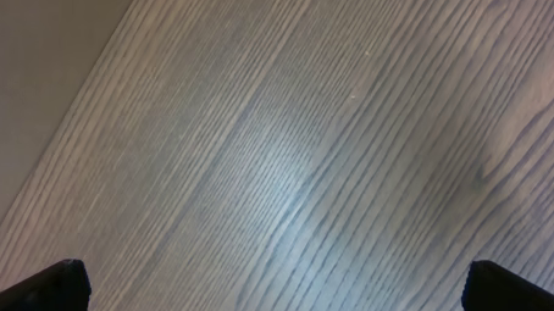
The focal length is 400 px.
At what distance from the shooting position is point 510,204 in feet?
1.086

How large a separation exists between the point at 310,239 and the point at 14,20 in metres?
0.312

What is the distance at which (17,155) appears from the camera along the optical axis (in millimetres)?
391

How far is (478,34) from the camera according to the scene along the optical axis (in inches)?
13.43

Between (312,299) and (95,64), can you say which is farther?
(95,64)

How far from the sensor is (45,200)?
0.411 m

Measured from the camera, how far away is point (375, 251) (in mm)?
348

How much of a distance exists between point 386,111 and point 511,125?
0.103 meters

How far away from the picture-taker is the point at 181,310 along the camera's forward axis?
0.378m

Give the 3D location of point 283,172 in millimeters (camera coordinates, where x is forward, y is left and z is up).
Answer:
(366, -6, -15)

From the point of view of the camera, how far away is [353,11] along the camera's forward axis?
361 mm

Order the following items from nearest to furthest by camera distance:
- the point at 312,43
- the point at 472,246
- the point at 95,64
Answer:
the point at 472,246, the point at 312,43, the point at 95,64

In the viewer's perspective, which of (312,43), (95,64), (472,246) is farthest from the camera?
(95,64)

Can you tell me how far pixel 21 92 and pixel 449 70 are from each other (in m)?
0.388

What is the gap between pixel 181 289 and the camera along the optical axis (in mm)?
379

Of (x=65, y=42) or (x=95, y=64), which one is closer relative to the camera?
(x=65, y=42)

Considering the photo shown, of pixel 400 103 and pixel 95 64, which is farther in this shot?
pixel 95 64

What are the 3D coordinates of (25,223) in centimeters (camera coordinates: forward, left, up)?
(41.4, 26.6, -7.2)

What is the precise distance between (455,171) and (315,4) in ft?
0.645

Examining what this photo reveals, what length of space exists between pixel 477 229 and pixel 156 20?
14.12 inches

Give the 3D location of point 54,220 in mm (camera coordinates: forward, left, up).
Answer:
(408, 231, -67)

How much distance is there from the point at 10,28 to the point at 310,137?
0.270m

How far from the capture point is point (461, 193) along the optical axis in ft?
1.109
